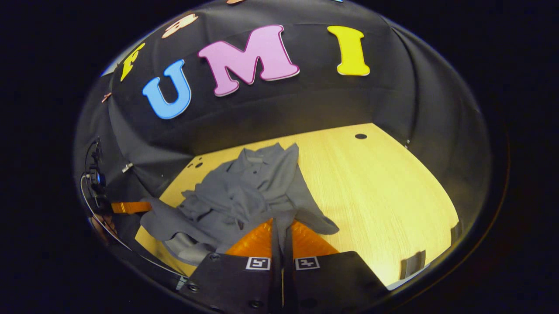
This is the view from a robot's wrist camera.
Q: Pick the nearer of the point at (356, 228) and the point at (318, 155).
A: the point at (356, 228)
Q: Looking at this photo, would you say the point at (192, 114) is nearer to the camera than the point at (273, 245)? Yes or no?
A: no
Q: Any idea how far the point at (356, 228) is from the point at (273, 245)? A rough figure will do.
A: roughly 24 cm
